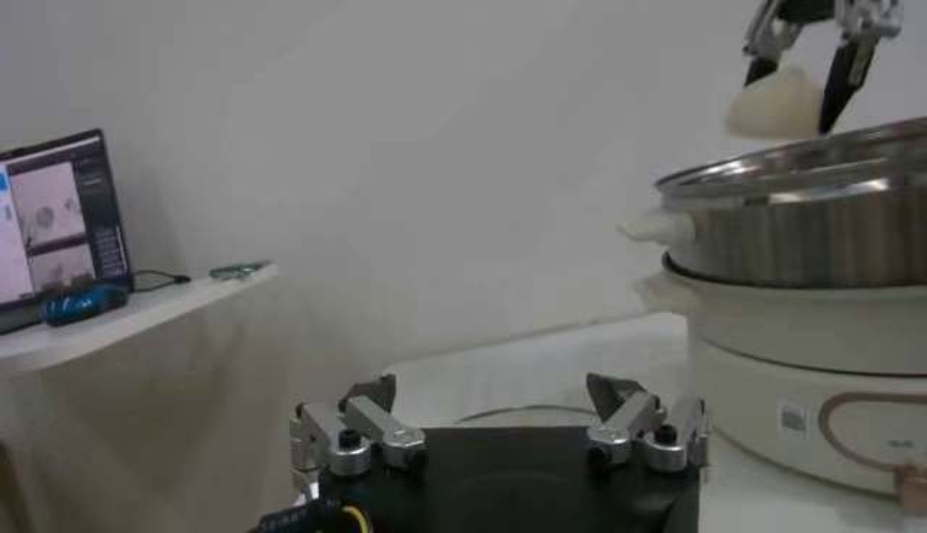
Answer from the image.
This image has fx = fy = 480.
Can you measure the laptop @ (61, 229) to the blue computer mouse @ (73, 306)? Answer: 35.1 cm
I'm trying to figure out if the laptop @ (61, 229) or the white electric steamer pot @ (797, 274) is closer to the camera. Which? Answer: the white electric steamer pot
